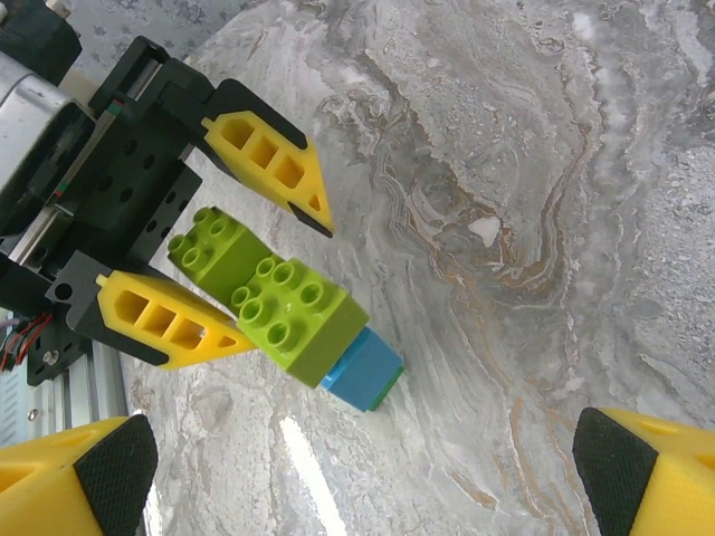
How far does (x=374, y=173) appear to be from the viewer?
33.9 cm

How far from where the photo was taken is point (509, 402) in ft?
0.726

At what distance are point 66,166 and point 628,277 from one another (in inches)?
10.09

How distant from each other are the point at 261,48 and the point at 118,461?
53.7 cm

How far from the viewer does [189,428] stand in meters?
0.304

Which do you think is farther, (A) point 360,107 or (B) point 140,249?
(A) point 360,107

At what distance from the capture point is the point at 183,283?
38.0 centimetres

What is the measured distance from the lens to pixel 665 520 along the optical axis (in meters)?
0.068

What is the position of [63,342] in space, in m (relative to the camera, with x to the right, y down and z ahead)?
(-0.272, 0.068, 0.398)

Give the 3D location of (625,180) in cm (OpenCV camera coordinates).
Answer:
(15.3, -5.1, 24.8)

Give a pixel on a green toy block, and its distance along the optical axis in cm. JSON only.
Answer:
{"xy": [293, 307], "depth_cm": 15.0}

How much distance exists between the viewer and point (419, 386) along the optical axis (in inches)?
9.69

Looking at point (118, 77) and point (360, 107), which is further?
point (360, 107)

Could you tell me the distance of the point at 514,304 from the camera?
244mm

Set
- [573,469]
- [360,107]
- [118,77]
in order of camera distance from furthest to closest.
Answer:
[360,107]
[573,469]
[118,77]

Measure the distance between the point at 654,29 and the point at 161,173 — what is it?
0.321 metres

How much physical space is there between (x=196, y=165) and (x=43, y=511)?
44.3cm

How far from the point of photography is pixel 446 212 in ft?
0.961
